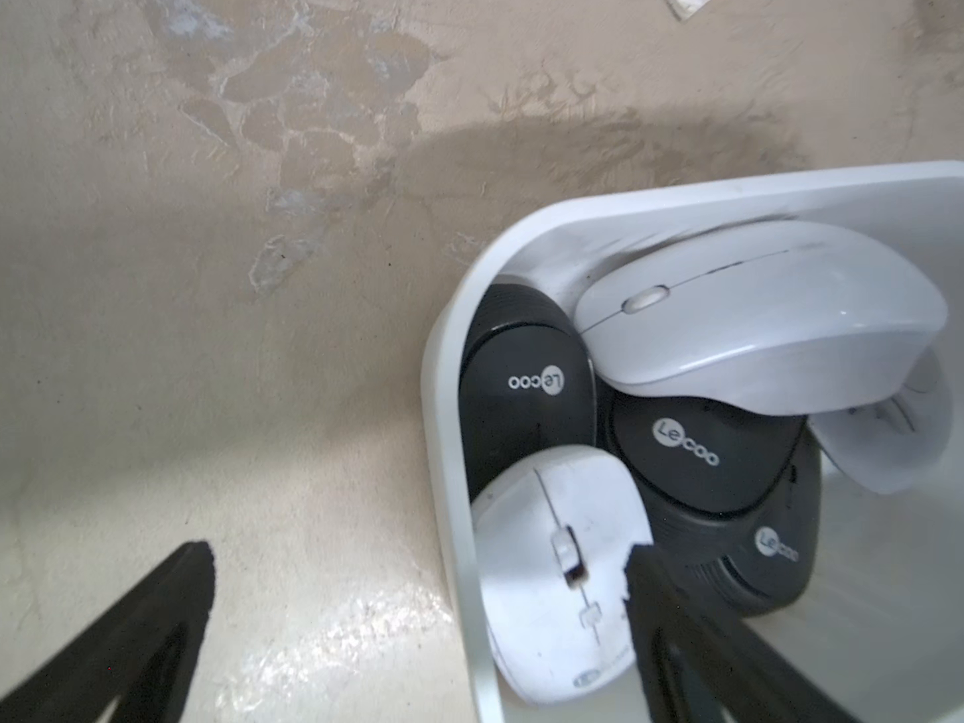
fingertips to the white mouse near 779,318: 0.124 m.
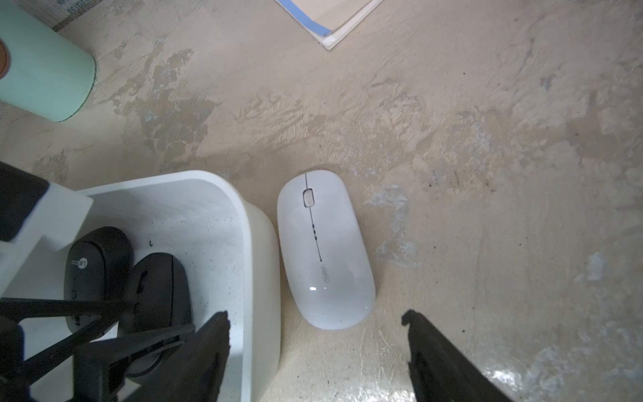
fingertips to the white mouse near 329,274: 0.054 m.
